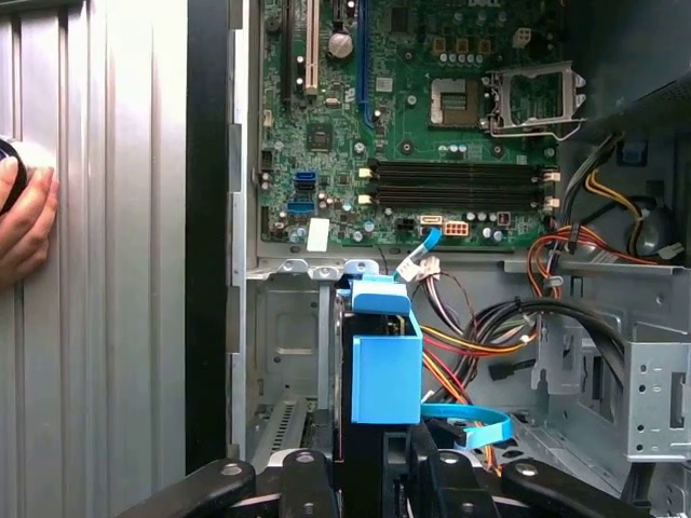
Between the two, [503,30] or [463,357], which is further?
[503,30]

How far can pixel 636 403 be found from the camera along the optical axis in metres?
0.21

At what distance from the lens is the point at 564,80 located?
32.9cm

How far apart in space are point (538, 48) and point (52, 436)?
1.728 ft

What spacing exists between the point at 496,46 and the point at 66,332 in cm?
43.7

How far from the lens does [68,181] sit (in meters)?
0.36

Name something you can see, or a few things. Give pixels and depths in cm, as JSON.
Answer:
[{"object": "blue side rail", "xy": [385, 372], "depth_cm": 11.9}]

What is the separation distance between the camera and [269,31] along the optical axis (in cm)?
34.0

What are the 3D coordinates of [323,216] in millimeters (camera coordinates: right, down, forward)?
(-18, -39, 347)

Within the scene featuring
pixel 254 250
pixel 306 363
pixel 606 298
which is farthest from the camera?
pixel 306 363

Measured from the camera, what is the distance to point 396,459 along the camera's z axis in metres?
0.13

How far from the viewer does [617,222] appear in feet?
1.19

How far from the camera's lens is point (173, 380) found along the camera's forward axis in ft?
1.22

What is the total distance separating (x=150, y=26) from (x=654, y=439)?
0.46 metres

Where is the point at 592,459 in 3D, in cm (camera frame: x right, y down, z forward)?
(17.2, 13.5, 29.4)

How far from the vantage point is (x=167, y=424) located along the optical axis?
0.37m

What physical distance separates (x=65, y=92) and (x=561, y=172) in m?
0.43

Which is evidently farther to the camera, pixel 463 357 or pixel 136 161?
pixel 136 161
